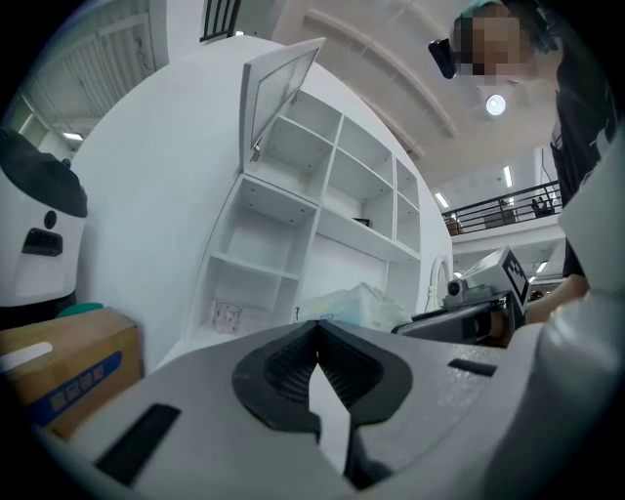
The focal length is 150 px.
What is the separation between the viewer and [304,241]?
50.3cm

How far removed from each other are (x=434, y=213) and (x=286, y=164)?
1.849m

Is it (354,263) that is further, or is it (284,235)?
(354,263)

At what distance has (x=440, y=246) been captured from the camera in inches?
59.12

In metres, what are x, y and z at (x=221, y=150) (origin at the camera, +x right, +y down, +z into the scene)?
(-0.422, -0.452, 0.534)

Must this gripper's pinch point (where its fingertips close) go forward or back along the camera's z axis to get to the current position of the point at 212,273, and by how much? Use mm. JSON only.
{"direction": "forward", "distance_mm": 295}

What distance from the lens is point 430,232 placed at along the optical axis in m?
1.378

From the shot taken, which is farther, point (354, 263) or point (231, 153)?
point (354, 263)

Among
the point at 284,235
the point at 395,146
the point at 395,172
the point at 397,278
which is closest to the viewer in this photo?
the point at 284,235

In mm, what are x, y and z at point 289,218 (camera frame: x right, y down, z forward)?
(-102, -132, 610)

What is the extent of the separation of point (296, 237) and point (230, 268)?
301mm

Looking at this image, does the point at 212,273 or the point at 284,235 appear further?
the point at 284,235

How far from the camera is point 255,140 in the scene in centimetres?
35.4

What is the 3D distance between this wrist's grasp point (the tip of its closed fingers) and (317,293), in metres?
0.633

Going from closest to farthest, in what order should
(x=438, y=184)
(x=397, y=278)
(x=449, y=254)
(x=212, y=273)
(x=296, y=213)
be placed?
(x=212, y=273), (x=296, y=213), (x=397, y=278), (x=449, y=254), (x=438, y=184)

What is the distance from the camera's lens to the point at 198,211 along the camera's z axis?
0.477 m

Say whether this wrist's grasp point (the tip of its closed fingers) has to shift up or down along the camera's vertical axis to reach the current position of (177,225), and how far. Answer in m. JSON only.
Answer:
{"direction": "up", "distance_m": 0.145}

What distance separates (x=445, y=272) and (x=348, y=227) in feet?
5.735

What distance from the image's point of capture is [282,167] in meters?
0.706

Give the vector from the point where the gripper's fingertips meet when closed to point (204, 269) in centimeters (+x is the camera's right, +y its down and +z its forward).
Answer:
(-28.2, -0.4, 21.0)

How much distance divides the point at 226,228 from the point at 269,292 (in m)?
0.331

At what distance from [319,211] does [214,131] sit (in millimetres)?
677

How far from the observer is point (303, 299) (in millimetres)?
684

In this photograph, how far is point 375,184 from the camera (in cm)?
72.2

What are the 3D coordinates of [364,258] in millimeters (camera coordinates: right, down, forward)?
(316, 55, 881)

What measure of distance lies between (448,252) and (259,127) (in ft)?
8.120

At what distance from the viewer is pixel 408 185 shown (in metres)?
0.941
